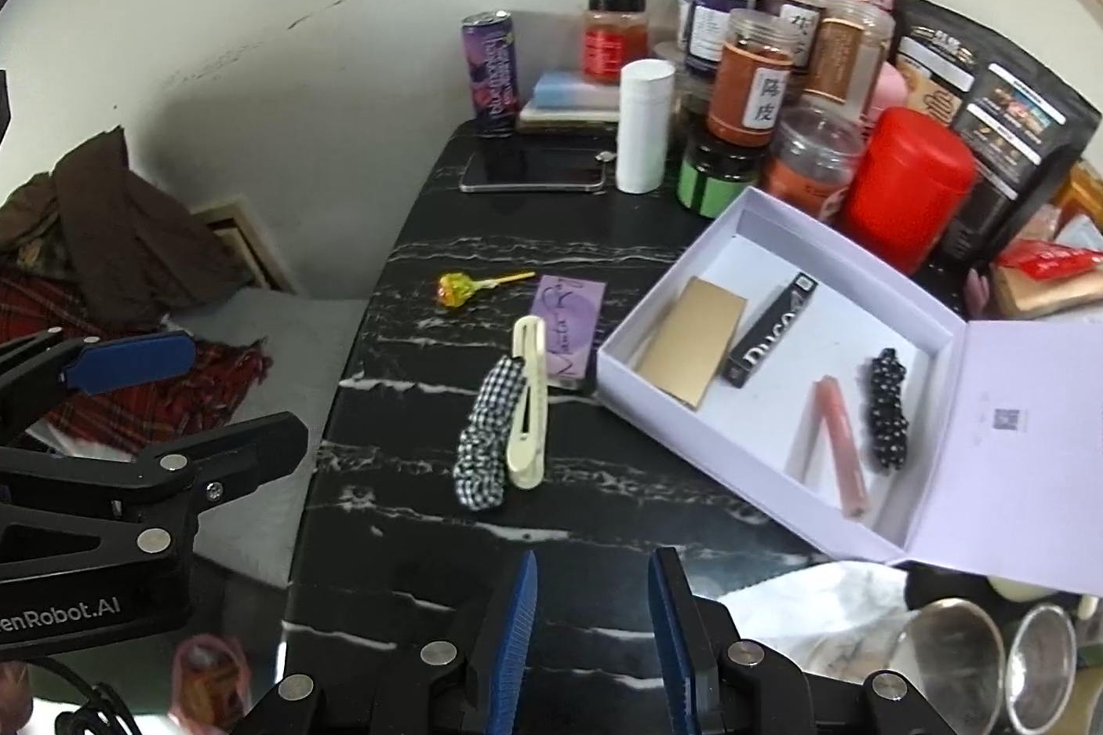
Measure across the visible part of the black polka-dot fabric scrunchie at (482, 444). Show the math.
Real size ≈ 9.6 cm
Edge pixels: (473, 510), (502, 357)
Size in the image = √((502 − 473)² + (510 − 357)²) = 156 px
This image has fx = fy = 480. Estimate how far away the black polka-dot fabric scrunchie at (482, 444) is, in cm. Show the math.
Depth = focal length × real size / size in the image = 480 × 9.6 / 156 = 29.5 cm
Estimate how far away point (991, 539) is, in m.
0.191
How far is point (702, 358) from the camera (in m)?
0.298
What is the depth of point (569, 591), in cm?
27.9
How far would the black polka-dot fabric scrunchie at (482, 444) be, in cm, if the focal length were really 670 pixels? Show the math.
Depth = focal length × real size / size in the image = 670 × 9.6 / 156 = 41.2 cm
